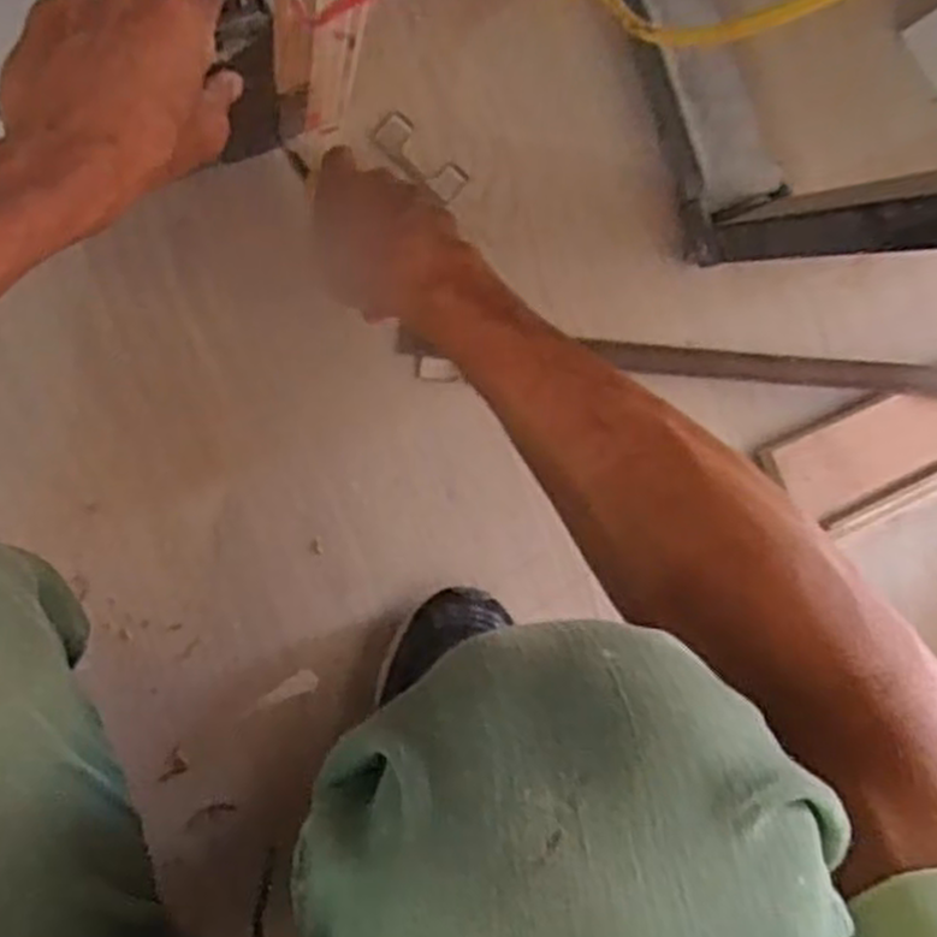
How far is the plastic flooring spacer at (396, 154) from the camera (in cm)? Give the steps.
Edges: (378, 121), (458, 196)
Actual size ≈ 7.0 cm
Size in the image = √((458 − 378)² + (196 − 121)²) = 110 px
Focal length ≈ 910 px
Depth = focal length × actual size / size in the image = 910 × 7.0 / 110 = 57.9 cm
